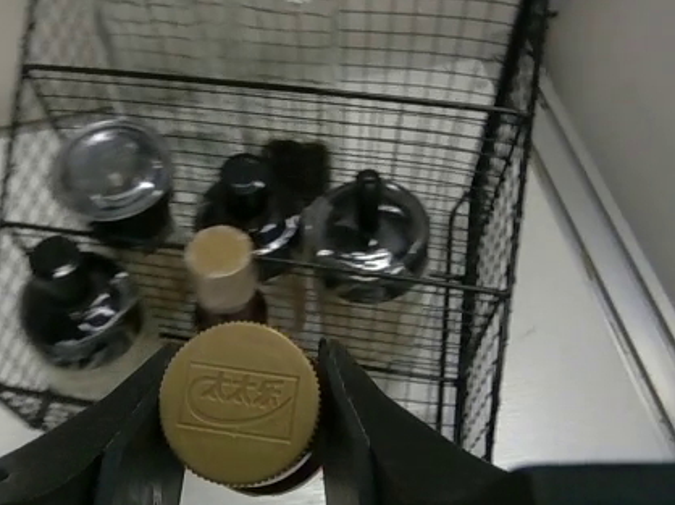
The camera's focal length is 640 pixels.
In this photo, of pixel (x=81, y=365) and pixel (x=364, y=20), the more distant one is pixel (x=364, y=20).
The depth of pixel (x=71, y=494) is 0.064 m.
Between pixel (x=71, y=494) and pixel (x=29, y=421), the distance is 0.338 m.
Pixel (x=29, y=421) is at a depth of 0.356 m.
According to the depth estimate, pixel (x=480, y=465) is 0.079 m from the camera.
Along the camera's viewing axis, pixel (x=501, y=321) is 0.295 m out.
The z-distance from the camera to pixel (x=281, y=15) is 0.299 m.
